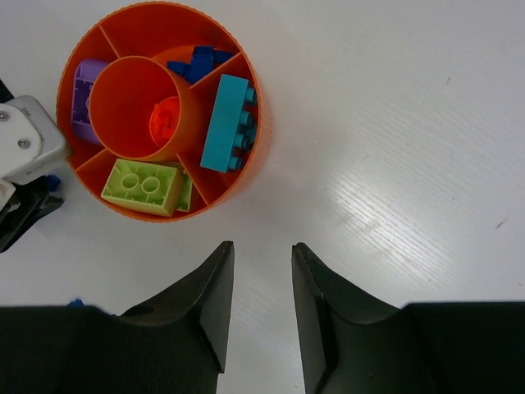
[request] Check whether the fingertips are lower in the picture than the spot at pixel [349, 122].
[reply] yes
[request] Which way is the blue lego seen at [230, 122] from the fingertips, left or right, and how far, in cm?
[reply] left by 2.2 cm
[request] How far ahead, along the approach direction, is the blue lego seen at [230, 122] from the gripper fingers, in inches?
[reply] 4.0 in
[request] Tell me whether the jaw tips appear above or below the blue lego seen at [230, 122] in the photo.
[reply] below
